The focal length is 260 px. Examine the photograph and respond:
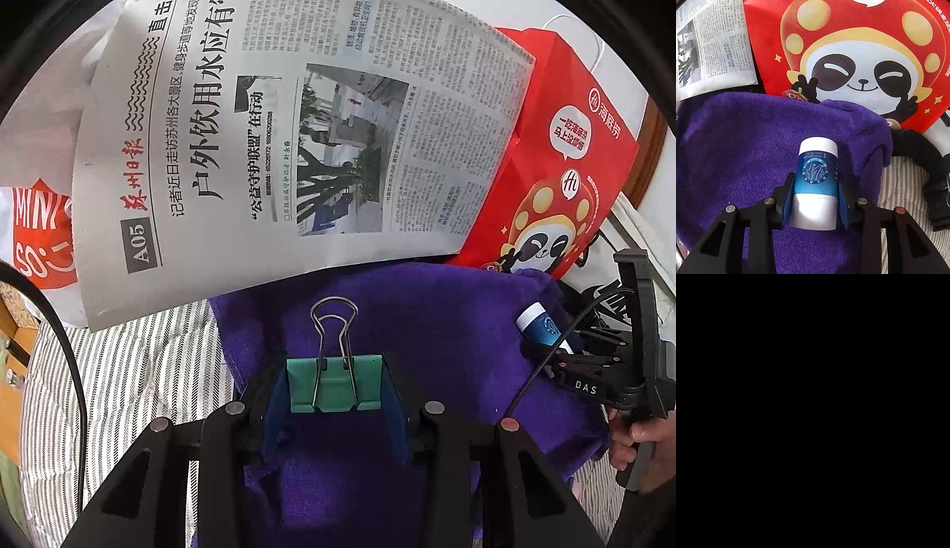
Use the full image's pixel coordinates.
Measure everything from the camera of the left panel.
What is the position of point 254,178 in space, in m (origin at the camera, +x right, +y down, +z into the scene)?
(-0.040, -0.059, 0.120)

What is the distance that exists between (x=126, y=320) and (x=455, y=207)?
218mm

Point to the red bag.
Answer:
(561, 139)

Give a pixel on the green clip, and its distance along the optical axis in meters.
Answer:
(332, 386), 0.105 meters

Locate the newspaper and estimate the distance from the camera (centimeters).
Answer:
[271, 139], 11.6 centimeters

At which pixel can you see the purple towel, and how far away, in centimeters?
(443,338), 20.3 centimeters

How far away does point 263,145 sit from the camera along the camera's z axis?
0.115 meters

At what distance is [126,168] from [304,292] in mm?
143

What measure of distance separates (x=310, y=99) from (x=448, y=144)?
0.095 meters

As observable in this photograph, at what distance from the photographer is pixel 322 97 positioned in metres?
0.112

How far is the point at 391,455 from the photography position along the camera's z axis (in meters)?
0.139

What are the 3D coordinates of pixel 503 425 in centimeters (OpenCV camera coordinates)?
(5.3, 4.2, 6.0)

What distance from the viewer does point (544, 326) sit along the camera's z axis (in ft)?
0.627

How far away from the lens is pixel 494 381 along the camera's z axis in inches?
7.15

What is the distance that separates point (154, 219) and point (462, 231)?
0.712ft

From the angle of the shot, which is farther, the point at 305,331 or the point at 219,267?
the point at 305,331

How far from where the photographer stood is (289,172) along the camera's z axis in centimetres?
12.9

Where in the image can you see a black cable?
(59, 338)

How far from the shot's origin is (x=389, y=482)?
0.417ft

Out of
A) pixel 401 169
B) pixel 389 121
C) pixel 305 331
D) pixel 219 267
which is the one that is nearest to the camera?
pixel 219 267

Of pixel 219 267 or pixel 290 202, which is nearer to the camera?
pixel 219 267

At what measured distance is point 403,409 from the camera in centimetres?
7.2

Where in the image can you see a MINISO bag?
[38,236]
